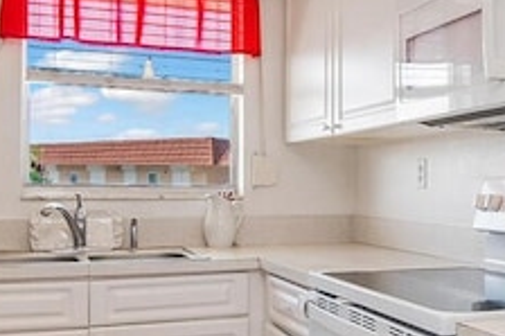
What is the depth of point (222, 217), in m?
3.16
